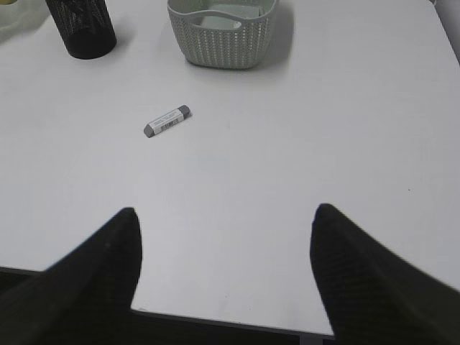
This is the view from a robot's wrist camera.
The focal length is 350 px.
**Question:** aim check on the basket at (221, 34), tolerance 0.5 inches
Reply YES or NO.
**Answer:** NO

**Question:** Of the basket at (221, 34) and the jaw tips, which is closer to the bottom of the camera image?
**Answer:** the jaw tips

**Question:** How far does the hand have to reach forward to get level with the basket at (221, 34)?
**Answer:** 39.0 centimetres

